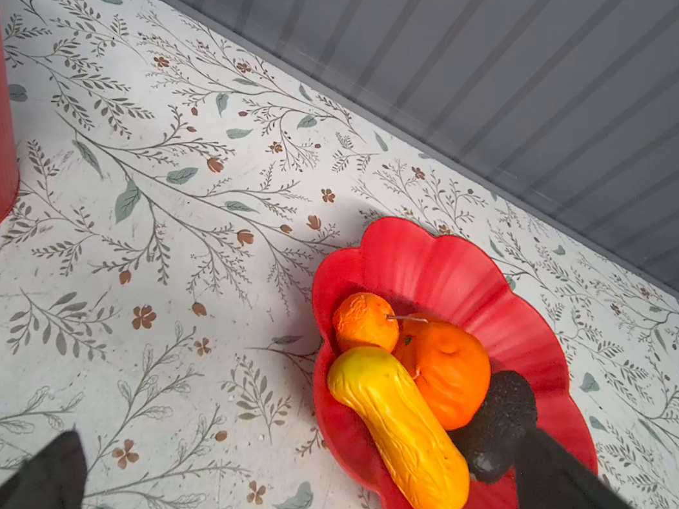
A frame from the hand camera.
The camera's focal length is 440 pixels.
(1) Looking at this frame, should the TCP go left to align with the red bowl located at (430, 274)? (Y/N)
Solution: N
(2) fingers to the dark rough oval fruit how far
Solution: 27.9cm
(3) Estimate how much forward motion is left before the fingertips draw even with the red bowl.
Solution: 26.9cm
